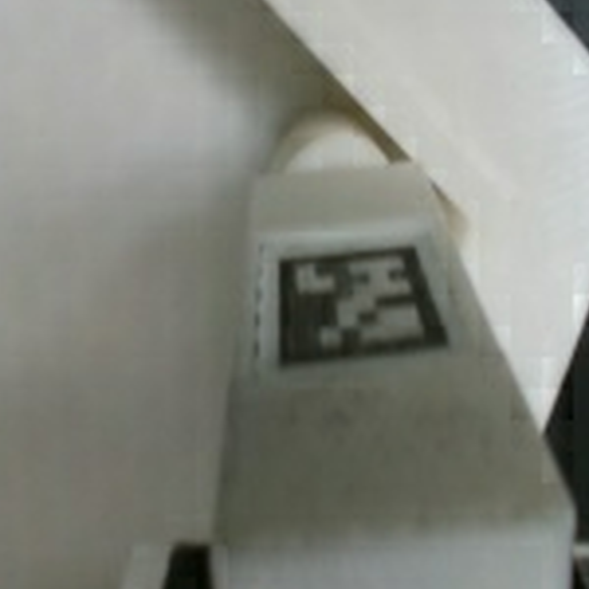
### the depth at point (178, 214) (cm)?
Maybe 13.8 centimetres.

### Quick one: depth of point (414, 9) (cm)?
Close to 10.8 centimetres.

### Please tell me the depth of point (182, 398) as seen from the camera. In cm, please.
Point (182, 398) sits about 14.4 centimetres away.

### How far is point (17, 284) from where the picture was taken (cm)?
Estimated at 13.9 centimetres.

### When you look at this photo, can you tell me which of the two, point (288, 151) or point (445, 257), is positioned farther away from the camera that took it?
Point (288, 151) is farther.

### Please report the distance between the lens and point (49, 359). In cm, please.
It's roughly 14.2 centimetres from the lens.

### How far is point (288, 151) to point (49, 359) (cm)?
It comes to 6.2 centimetres.

